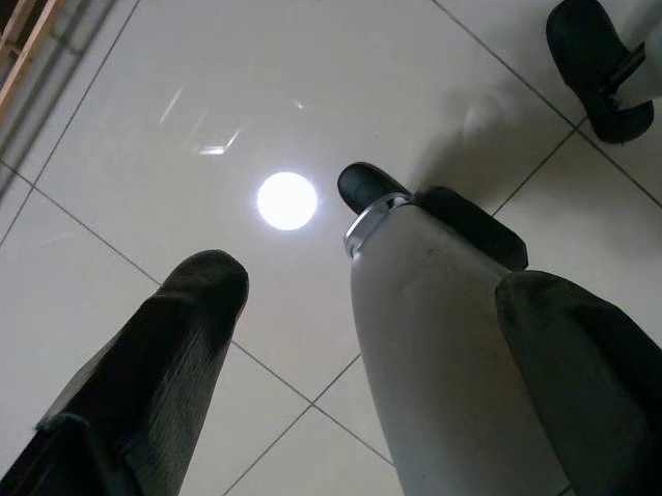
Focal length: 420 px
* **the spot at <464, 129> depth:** 56.9 cm.
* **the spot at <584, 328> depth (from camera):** 7.1 cm.
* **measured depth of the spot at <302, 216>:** 62.5 cm.
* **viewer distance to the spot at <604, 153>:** 55.8 cm.
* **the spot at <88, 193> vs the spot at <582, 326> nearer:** The spot at <582, 326>.
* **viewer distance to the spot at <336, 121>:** 58.4 cm.
